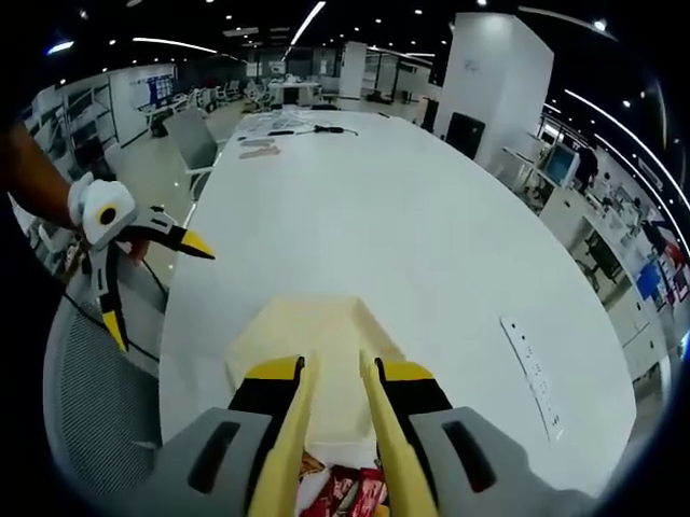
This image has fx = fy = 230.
The cream tray at <281, 334> sits 30 centimetres from the camera.
Of pixel <316, 190> and pixel <380, 102>, the one farther from the camera is pixel <380, 102>.
The estimated distance from pixel <209, 415> to the cream tray at <281, 334> is 25 centimetres.
Seen from the camera, pixel <477, 303> lies at a depth of 37 centimetres.
Comparing pixel <275, 334> with pixel <228, 151>, the nearer to the camera is pixel <275, 334>.
